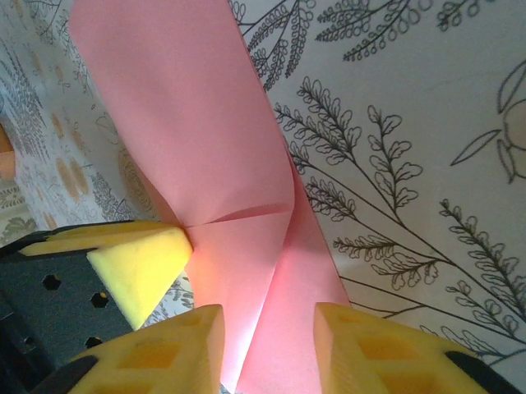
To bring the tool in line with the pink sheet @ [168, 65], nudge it left.
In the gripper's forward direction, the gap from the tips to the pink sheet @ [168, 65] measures 2.0 in.
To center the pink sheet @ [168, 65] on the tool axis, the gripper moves 1.3 in to the left and 2.6 in up.
